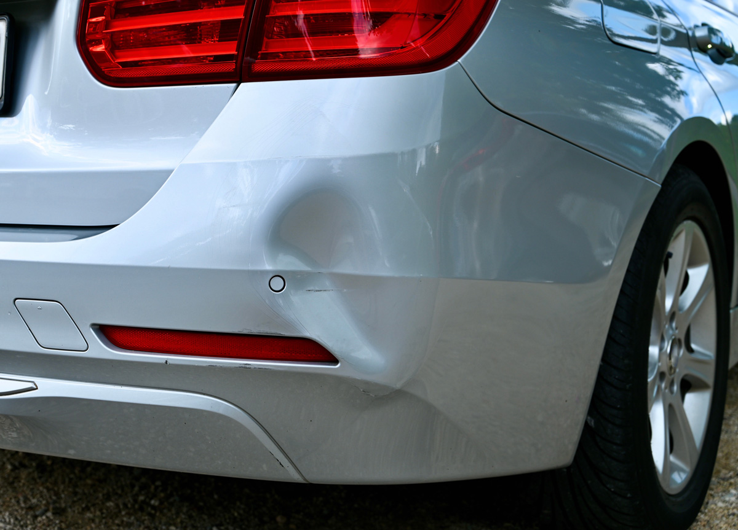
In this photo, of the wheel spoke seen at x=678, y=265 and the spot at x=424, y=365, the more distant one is the wheel spoke seen at x=678, y=265.
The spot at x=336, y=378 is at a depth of 1.4m.
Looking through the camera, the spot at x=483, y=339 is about 1.5m away.
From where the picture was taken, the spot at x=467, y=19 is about 1.5m away.
